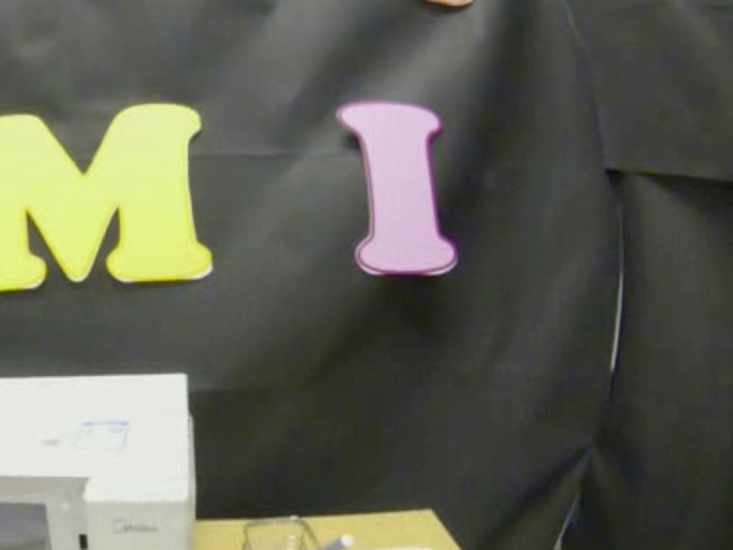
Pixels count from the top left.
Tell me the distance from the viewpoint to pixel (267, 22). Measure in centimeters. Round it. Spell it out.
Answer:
Eighty-four centimetres
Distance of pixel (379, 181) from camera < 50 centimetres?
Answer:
Nope
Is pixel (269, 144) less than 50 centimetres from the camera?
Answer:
Nope
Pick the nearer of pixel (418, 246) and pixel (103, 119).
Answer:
Pixel (103, 119)
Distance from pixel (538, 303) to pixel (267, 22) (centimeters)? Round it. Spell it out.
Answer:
Sixty-five centimetres
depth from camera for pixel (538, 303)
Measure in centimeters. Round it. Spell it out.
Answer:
Ninety-six centimetres
